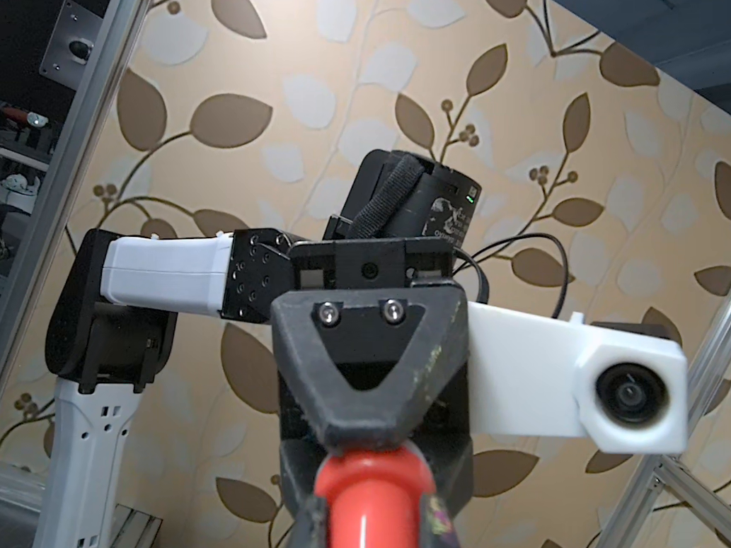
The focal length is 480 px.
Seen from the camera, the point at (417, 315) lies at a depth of 16.2 cm.
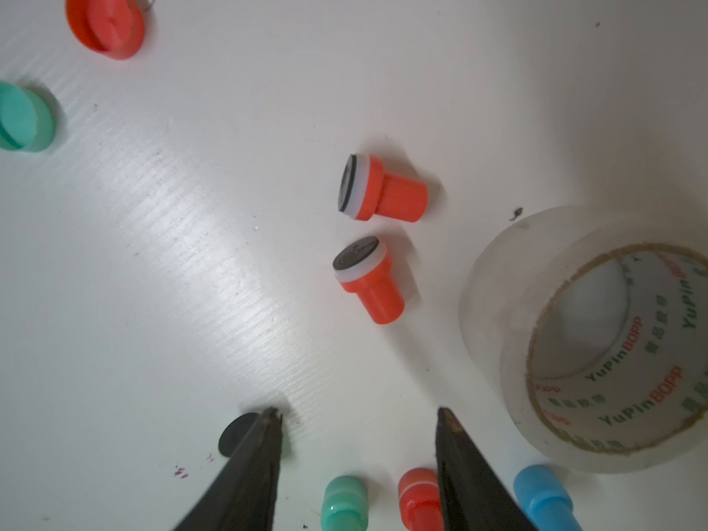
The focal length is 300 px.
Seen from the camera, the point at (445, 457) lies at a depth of 8.4 cm.
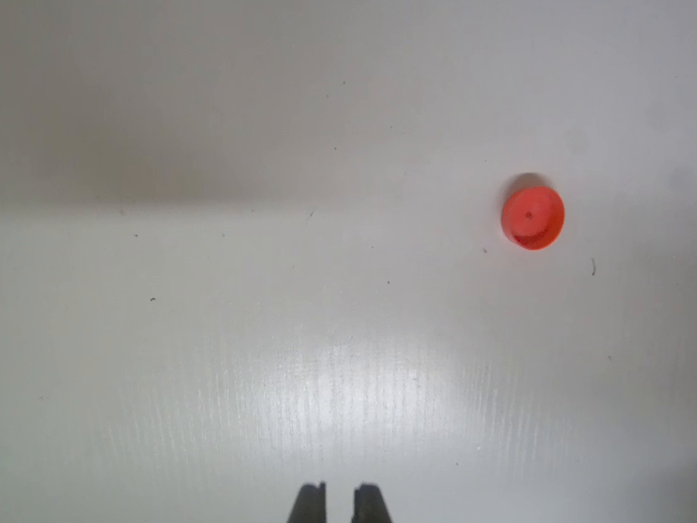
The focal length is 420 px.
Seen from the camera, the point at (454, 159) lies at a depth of 18.3 cm.
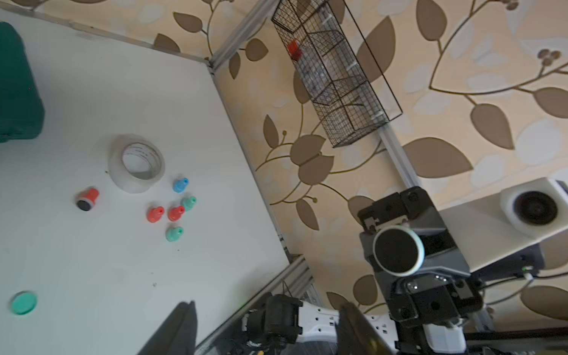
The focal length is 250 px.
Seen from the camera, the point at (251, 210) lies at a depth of 75.5 cm.
